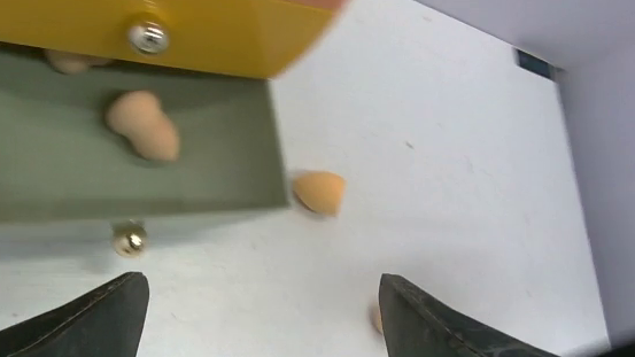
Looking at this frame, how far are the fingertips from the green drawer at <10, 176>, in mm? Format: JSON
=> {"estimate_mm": 226}
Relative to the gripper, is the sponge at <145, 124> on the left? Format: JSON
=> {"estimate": true}
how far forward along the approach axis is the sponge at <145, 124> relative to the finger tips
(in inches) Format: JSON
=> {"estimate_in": 7.2}
